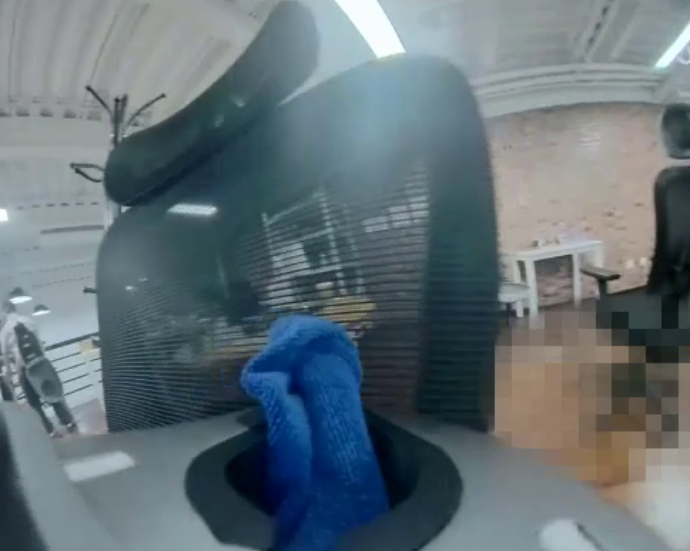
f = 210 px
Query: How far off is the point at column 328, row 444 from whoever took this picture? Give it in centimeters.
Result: 6.5 centimeters
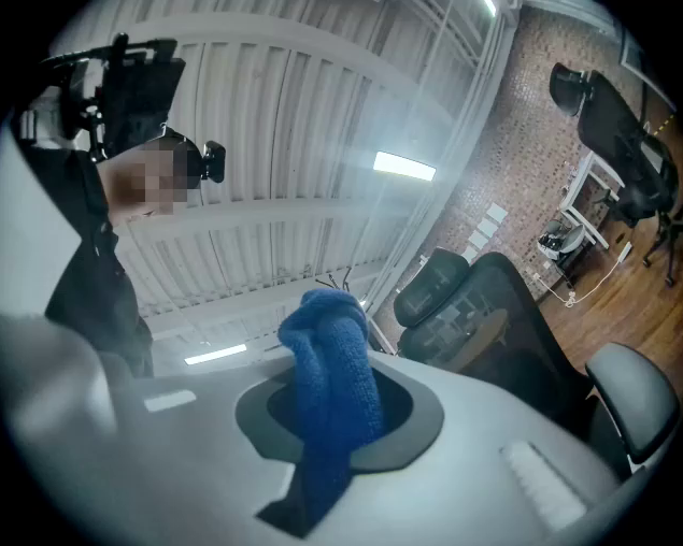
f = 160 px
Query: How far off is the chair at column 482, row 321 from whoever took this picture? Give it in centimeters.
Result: 41.2 centimeters
